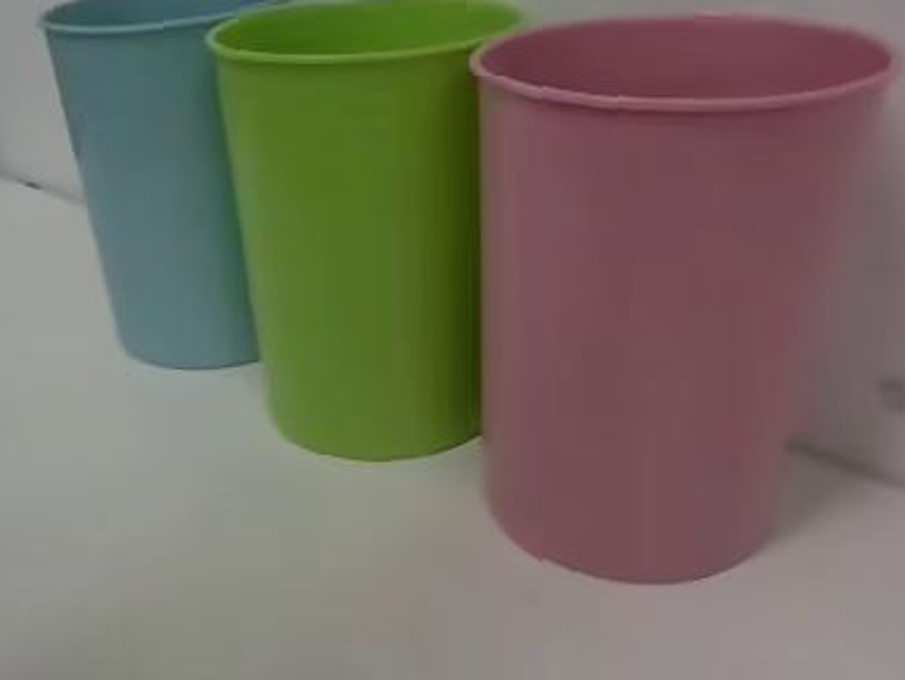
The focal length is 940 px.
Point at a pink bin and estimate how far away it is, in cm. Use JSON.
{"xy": [674, 311], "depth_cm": 35.8}
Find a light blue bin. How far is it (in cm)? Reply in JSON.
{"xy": [164, 185], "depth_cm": 55.9}
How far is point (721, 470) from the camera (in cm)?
40.0
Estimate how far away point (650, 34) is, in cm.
43.6
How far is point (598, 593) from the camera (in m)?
0.433
